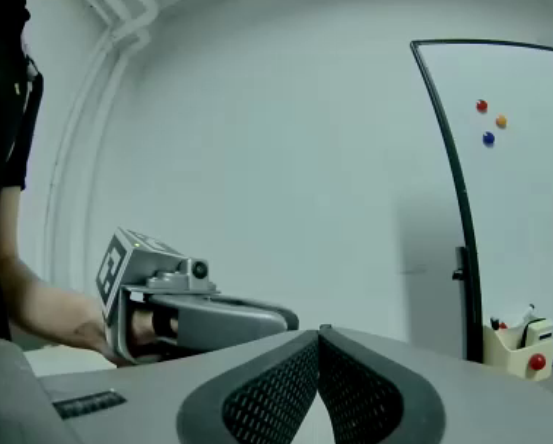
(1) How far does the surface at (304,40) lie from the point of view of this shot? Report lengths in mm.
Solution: 1078 millimetres
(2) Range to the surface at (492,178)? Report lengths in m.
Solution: 0.316 metres
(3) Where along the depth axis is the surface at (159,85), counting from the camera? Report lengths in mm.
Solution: 1466 millimetres
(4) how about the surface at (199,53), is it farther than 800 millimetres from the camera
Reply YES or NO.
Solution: YES
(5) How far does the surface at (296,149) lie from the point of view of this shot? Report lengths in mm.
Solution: 985 millimetres
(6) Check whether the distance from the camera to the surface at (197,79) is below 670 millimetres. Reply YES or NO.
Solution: NO
